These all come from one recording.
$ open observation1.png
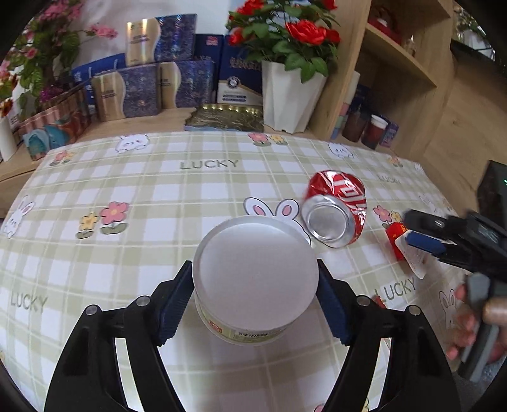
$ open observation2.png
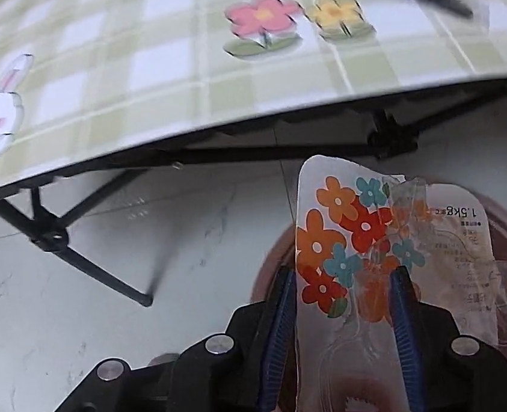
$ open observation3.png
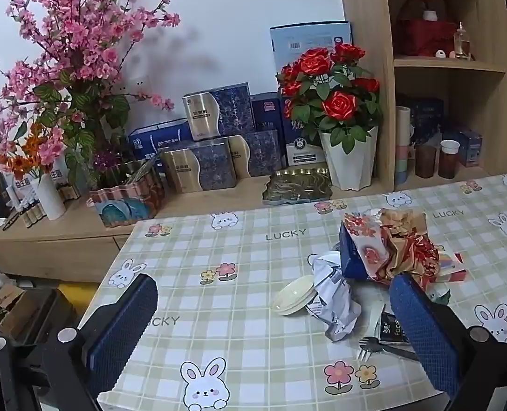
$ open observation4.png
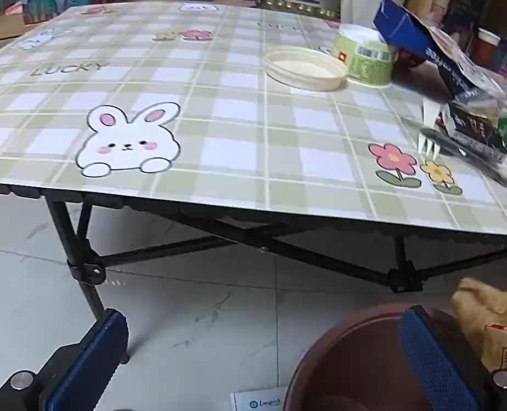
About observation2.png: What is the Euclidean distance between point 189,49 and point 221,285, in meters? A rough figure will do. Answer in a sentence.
A straight line from point 189,49 to point 221,285 would be 0.51 metres long.

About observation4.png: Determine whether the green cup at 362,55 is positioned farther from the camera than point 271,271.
no

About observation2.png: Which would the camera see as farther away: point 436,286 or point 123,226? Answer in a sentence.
Looking at point 436,286 and point 123,226, the one further back is point 123,226.

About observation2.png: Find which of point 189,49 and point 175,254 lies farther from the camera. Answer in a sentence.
Ranking point 189,49 and point 175,254 by depth, the farther comes out as point 175,254.

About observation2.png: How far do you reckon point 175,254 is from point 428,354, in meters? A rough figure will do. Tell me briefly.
The distance of point 175,254 from point 428,354 is about 0.64 metres.

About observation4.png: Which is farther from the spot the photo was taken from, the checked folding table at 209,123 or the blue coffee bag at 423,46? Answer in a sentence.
Measured from the camera, the farther of the checked folding table at 209,123 and the blue coffee bag at 423,46 is the blue coffee bag.

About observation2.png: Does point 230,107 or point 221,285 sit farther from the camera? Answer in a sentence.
Depth comparison of point 230,107 and point 221,285: the farther is point 221,285.

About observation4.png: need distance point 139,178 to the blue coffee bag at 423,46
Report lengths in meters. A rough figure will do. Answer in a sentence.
distance from point 139,178 to the blue coffee bag at 423,46 is roughly 0.31 metres

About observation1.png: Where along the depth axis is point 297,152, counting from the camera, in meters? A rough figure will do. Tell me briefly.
Looking through the camera, point 297,152 is about 0.37 metres away.

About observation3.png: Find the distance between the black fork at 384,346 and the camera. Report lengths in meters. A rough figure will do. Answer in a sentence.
Relative to the camera, the black fork at 384,346 sits at a depth of 0.36 metres.

